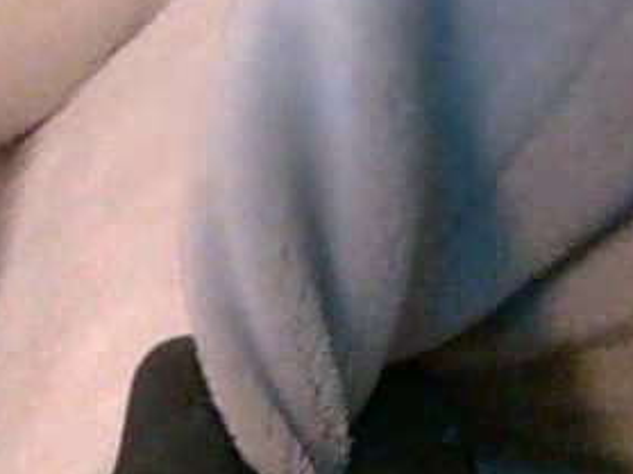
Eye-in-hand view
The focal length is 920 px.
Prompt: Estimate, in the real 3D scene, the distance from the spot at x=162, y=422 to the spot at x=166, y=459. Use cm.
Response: 0.4 cm

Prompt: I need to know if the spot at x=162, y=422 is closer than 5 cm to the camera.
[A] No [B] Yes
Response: A

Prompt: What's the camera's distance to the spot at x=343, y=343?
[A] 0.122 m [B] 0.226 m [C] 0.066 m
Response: C

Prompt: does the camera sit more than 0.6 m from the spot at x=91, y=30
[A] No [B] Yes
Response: B

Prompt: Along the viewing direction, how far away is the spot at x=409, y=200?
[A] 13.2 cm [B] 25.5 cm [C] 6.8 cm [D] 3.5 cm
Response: C

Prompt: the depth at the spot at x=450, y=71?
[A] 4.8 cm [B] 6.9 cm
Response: B

